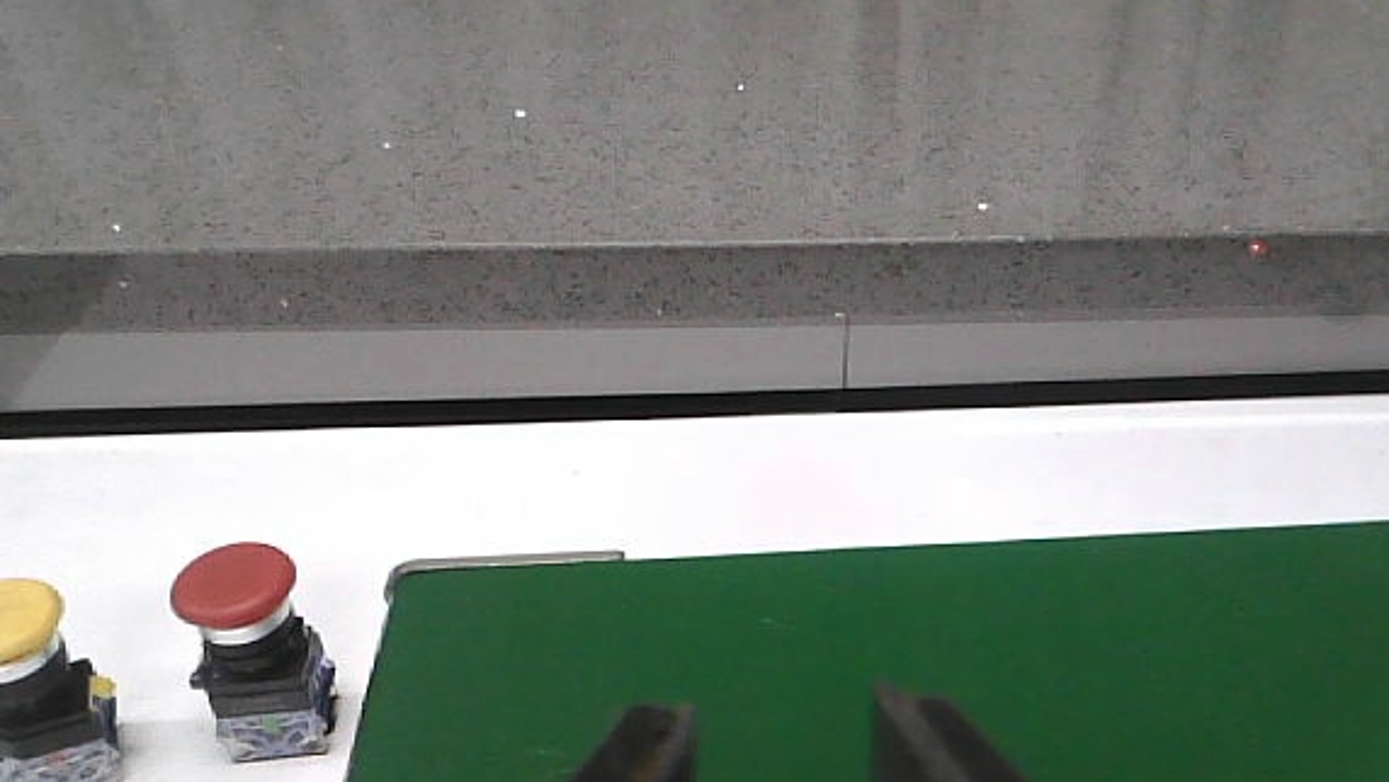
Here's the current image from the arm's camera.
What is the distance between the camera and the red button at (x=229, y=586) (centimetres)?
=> 39.1 centimetres
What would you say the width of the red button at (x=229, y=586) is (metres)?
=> 0.038 metres
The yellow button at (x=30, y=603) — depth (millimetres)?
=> 384 millimetres
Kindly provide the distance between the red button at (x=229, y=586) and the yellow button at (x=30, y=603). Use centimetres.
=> 6.1 centimetres
